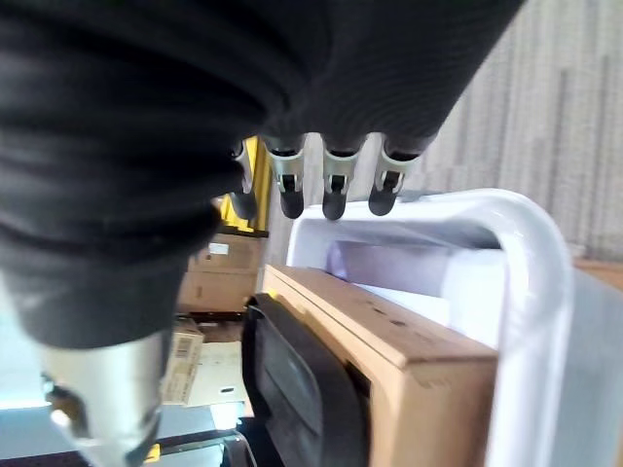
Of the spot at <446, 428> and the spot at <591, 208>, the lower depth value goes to the spot at <446, 428>.
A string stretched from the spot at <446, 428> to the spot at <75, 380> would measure 214 mm.
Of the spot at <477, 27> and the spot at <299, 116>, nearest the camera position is the spot at <477, 27>.
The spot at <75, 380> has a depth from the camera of 76 mm.
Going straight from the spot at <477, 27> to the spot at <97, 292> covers 91 mm.
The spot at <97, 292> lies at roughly 61 mm from the camera.
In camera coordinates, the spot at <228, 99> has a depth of 57 mm.
